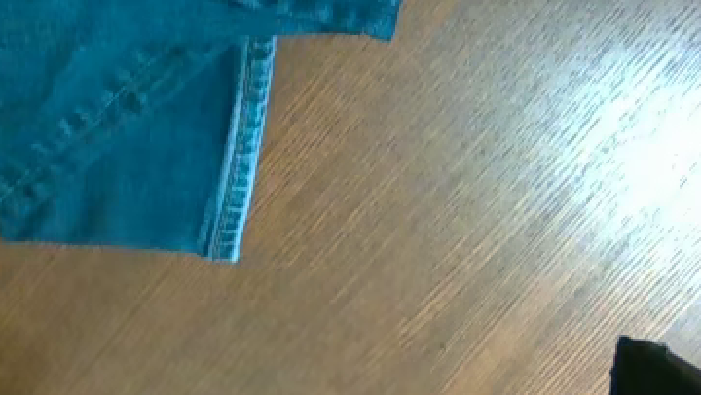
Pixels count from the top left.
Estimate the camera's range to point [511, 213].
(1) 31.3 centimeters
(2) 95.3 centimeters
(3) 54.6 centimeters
1
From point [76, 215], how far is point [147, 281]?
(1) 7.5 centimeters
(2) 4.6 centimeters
2
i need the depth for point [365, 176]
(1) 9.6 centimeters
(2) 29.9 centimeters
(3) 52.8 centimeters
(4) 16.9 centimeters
2
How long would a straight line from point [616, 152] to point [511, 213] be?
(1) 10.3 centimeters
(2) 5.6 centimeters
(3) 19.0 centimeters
2
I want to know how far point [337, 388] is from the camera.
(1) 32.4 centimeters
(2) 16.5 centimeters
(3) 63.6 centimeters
1
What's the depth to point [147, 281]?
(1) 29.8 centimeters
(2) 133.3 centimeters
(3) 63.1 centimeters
1
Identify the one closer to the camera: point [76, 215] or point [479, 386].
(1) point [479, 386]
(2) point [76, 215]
2
